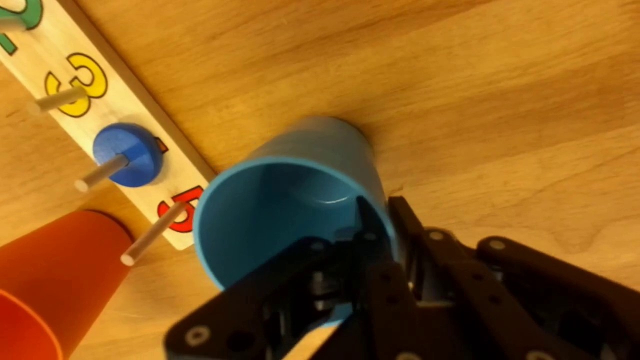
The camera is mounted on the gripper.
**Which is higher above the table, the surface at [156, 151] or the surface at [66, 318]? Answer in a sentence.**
The surface at [66, 318] is higher.

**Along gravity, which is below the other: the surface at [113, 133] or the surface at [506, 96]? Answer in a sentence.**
It's the surface at [506, 96].

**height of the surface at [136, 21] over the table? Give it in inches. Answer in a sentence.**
Its height is 0.0 inches.

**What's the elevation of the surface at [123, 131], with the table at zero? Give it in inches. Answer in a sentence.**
It's 0.9 inches up.

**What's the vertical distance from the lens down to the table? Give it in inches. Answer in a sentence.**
It's 7.6 inches up.

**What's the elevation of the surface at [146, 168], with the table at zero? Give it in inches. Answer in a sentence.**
It's 0.9 inches up.

